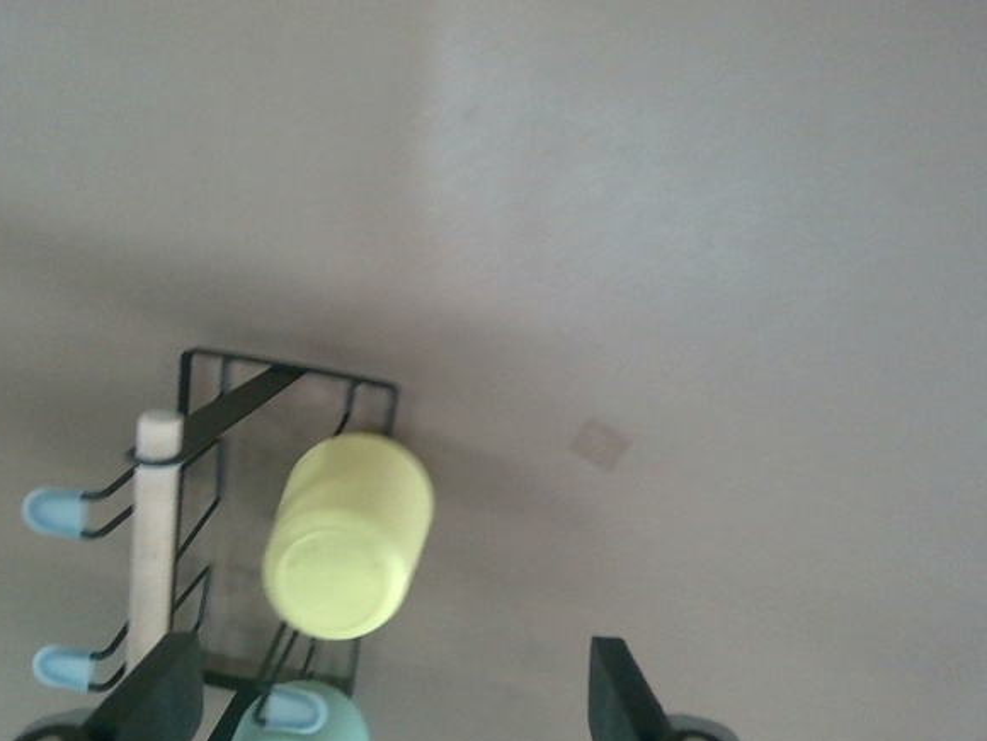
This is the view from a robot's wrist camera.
Give your best guess for how wide the yellow cup is. 6 cm.
Estimate the camera's range to the yellow cup. 27 cm.
